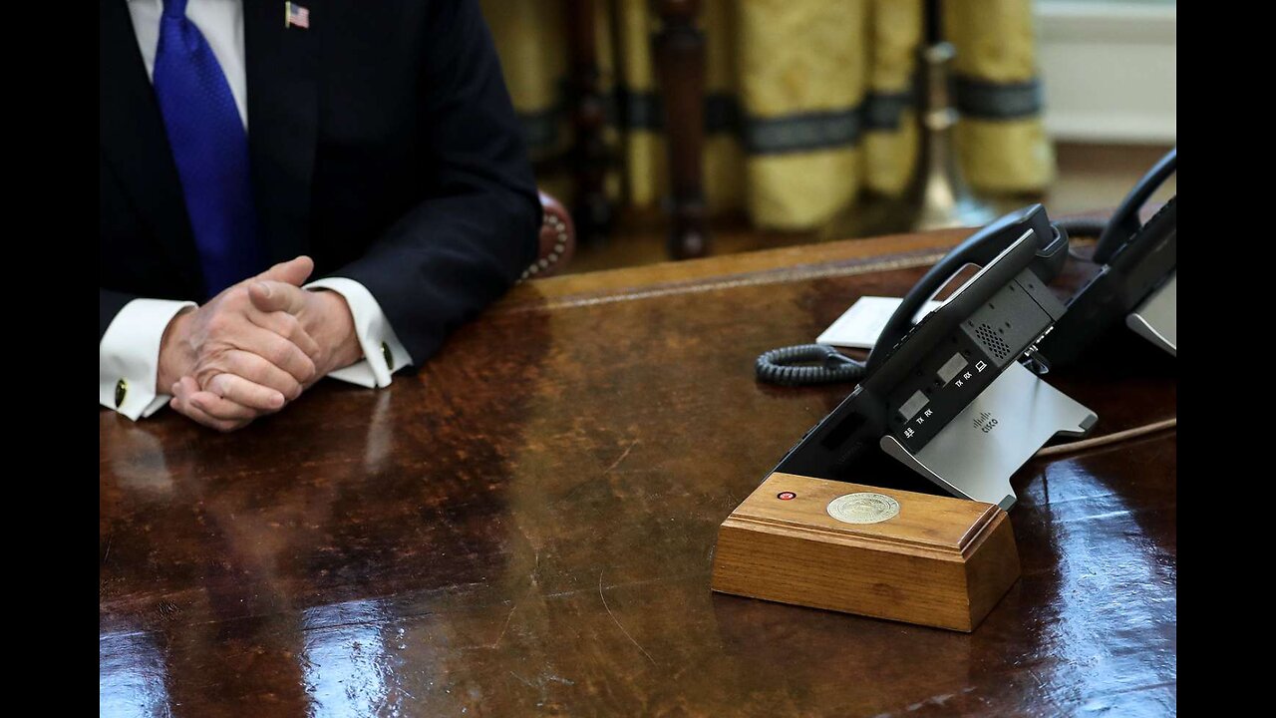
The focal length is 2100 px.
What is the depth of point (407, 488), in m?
1.52
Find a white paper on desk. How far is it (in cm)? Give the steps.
Position in the image: (866, 322)
Opposite edges: (815, 341), (942, 301)
Size in pixels = √((942 - 815)² + (341 - 301)²) = 133 px
Physical size ≈ 10.8 cm
Distance from the camera = focal length × physical size / size in pixels = 2100 × 10.8 / 133 = 170.5 cm
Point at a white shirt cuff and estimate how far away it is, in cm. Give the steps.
Position in the image: (135, 357)
Opposite edges: (120, 413), (150, 299)
Size in pixels = √((150 - 120)² + (413 - 299)²) = 118 px
Physical size ≈ 9.6 cm
Distance from the camera = focal length × physical size / size in pixels = 2100 × 9.6 / 118 = 170.8 cm
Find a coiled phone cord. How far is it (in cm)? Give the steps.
Position in the image: (804, 368)
Opposite edges: (755, 366), (862, 367)
Size in pixels = √((862 - 755)² + (367 - 366)²) = 107 px
Physical size ≈ 8.4 cm
Distance from the camera = focal length × physical size / size in pixels = 2100 × 8.4 / 107 = 164.9 cm
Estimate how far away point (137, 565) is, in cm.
143.9
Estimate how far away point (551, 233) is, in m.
2.10
